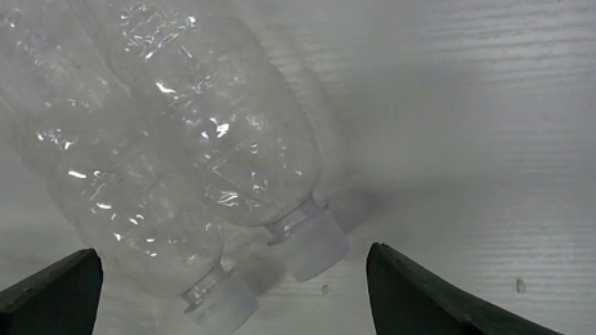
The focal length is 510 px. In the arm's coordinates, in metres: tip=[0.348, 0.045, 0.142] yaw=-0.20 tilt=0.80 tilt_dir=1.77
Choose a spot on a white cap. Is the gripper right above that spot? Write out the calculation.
White cap: pixel (229, 303)
Spot straight below the gripper: (309, 208)
Error right in the picture ≈ -0.038 m
Error up in the picture ≈ -0.049 m
Picture right, in the arm's axes = (cos(yaw), sin(yaw)) = (cos(-0.20), sin(-0.20)) = (0.980, -0.199)
Picture up, in the arm's axes = (-sin(yaw), cos(yaw)) = (0.199, 0.980)
Move = error right · picture right + error up · picture up = -0.038 · (0.980, -0.199) + (-0.049) · (0.199, 0.980) = (-0.047, -0.040) m
New position = tip + move = (0.348, 0.045) + (-0.047, -0.040) = (0.301, 0.005) m
Distance to move = √((-0.047)² + (-0.040)²) = 0.062 m
Lined up (within 0.02 m)? 0.062 ≥ 0.02, so no
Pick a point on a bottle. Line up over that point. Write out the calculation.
Bottle: pixel (32, 101)
Spot straight below the gripper: (309, 208)
Error right in the picture ≈ -0.145 m
Error up in the picture ≈ 0.049 m
Picture right, in the arm's axes = (cos(yaw), sin(yaw)) = (cos(-0.20), sin(-0.20)) = (0.980, -0.199)
Picture up, in the arm's axes = (-sin(yaw), cos(yaw)) = (0.199, 0.980)
Move = error right · picture right + error up · picture up = -0.145 · (0.980, -0.199) + 0.049 · (0.199, 0.980) = (-0.132, 0.077) m
New position = tip + move = (0.348, 0.045) + (-0.132, 0.077) = (0.216, 0.122) m
Distance to move = √((-0.132)² + 0.077²) = 0.153 m
Lined up before the move (within 0.02 m)? 0.153 ≥ 0.02, so no
